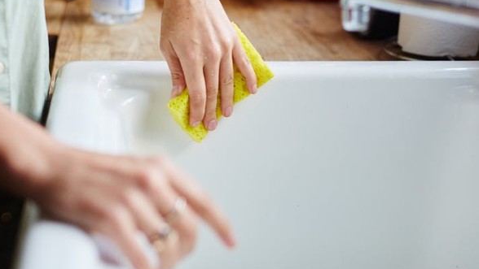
Q1. How much distance separates the camera from the spot at pixel (476, 193)? Report lengths in cm. Return JSON.
A1. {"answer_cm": 119.4}

Q2. Tell me the distance from the viewpoint to the spot at pixel (436, 120). Report lengths in cm. Return JSON.
A2. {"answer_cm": 118.0}

Q3. Relative to the camera, is the spot at pixel (164, 85) farther off than the spot at pixel (271, 46)? Return JSON.
A3. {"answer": false}

Q4. Compute the depth of the yellow sponge in camera coordinates. Report lengths in cm. Return JSON.
A4. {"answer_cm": 112.4}

